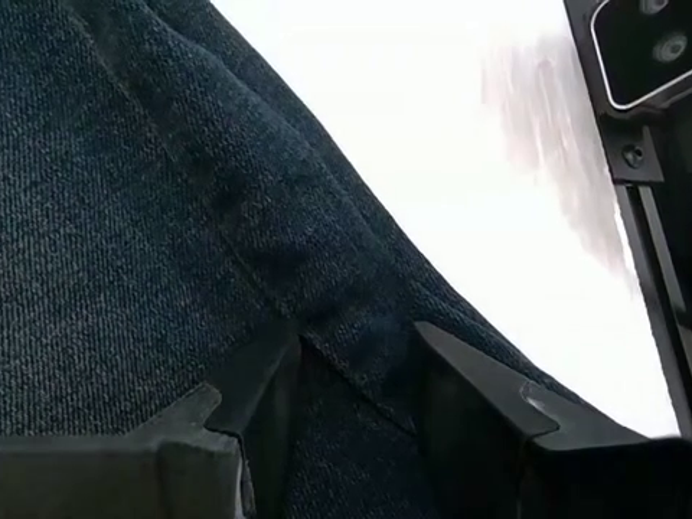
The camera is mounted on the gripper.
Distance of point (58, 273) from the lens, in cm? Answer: 8.7 centimeters.
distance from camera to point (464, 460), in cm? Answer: 7.9 centimeters.
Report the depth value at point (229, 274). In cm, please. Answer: 10.1 centimeters.
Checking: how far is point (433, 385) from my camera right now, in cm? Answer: 9.1 centimeters.
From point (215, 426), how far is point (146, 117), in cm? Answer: 7.5 centimeters.
